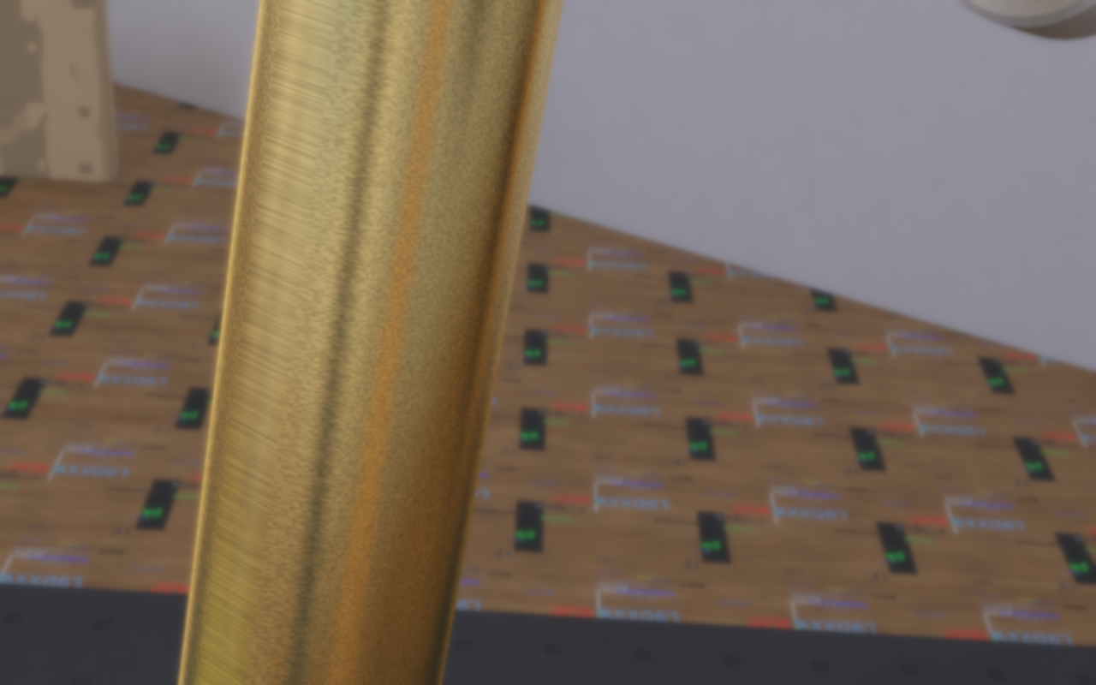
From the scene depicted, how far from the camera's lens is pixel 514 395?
247.0 centimetres

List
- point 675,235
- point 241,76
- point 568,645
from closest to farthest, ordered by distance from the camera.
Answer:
point 568,645
point 675,235
point 241,76

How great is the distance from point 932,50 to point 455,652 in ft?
6.445

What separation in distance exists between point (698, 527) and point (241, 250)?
1.975 metres

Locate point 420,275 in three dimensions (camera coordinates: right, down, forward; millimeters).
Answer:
(-19, -10, 250)

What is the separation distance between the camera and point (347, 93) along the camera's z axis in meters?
0.240

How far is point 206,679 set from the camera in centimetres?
27.8

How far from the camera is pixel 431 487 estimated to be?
26.6 cm

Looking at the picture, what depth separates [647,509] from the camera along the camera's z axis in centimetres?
223.1

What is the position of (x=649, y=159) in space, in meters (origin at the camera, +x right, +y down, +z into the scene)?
(0.177, -0.320, 2.912)

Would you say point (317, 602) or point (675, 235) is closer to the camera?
point (317, 602)

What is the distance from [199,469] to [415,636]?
2.022 metres

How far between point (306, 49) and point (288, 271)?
33 millimetres

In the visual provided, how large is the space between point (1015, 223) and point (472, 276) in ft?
8.166

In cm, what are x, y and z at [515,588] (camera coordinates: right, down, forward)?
(-4.0, 30.4, 206.0)

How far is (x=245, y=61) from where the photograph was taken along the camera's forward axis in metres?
3.288

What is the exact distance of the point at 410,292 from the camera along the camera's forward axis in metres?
0.250

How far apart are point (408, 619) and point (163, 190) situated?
285.3 cm

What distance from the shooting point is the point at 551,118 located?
298.0 cm

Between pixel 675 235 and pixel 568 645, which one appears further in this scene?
pixel 675 235

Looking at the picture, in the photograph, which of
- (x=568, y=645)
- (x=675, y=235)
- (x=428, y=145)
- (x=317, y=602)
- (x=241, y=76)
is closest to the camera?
(x=428, y=145)

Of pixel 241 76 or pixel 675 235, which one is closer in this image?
pixel 675 235

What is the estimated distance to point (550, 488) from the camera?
2.260 metres
